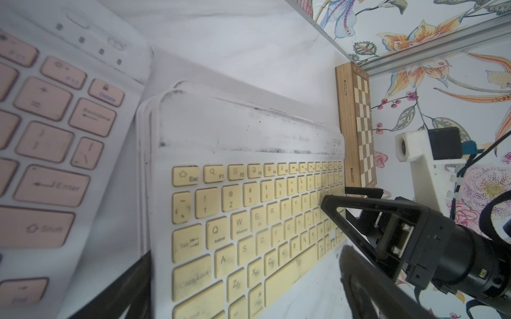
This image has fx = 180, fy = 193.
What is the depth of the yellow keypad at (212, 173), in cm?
10.6
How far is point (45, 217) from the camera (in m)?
0.079
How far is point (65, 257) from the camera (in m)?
0.083
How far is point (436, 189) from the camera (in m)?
0.176
